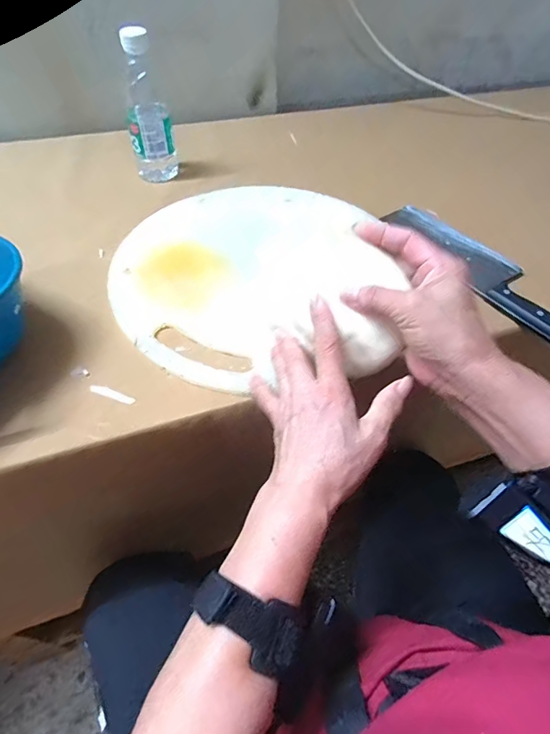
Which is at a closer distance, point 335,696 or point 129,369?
point 335,696

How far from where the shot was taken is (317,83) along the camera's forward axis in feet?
2.654

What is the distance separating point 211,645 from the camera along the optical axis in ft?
0.731

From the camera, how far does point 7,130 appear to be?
2.537 feet

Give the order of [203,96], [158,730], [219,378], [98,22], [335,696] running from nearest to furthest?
[158,730], [335,696], [219,378], [98,22], [203,96]

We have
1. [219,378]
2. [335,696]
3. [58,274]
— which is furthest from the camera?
[58,274]

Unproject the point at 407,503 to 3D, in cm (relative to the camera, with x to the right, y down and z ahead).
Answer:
(19.8, 20.4, 62.4)

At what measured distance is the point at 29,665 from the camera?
820 millimetres

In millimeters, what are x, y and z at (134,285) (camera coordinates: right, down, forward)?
(-154, -90, 457)

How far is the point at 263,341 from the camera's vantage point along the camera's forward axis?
41.3cm

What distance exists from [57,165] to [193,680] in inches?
28.16

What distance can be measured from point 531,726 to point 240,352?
320 mm

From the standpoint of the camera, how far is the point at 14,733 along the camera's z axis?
77.7cm

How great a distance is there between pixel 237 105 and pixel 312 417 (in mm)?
731

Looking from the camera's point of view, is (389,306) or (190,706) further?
(389,306)

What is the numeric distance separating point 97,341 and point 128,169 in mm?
362

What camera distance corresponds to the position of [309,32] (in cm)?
73.4

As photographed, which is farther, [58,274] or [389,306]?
[58,274]

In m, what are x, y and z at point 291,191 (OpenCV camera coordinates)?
(0.023, -0.247, 0.586)

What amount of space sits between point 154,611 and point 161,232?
44.7cm

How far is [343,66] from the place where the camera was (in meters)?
0.801

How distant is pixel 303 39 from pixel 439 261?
68.6 cm

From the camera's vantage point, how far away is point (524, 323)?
442 millimetres
